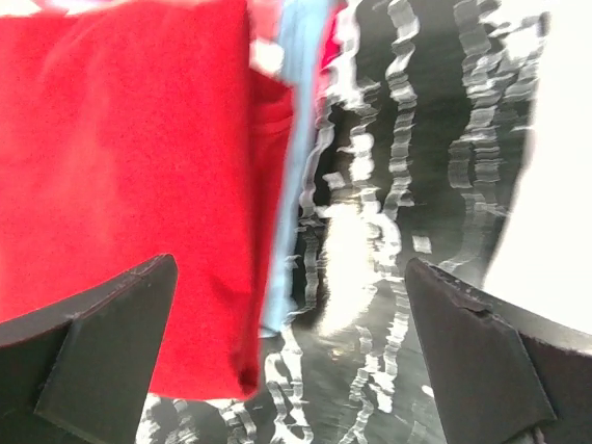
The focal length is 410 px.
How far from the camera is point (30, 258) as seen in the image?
0.260 meters

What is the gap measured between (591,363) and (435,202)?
19.8cm

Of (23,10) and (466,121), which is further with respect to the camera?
(23,10)

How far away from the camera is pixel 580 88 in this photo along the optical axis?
0.215 metres

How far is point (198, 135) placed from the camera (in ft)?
0.649

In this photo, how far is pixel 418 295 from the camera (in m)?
0.137

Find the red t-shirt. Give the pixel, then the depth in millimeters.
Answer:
[97, 162], 222 millimeters

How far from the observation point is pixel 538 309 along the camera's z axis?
0.764ft

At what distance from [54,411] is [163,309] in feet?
0.203

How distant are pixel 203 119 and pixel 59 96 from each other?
0.097m

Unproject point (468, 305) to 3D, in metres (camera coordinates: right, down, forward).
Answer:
(0.042, 0.020, 0.098)

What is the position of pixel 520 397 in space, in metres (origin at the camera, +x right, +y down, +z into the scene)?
(0.042, 0.032, 0.074)

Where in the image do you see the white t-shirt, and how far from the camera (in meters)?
[574,152], 0.219 meters

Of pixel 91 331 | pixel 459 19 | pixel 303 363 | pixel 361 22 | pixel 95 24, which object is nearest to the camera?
pixel 91 331

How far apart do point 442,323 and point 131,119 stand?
176 millimetres

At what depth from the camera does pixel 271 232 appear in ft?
0.755

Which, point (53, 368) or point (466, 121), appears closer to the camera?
point (53, 368)

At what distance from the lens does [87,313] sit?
0.294ft

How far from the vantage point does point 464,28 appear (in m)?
0.233
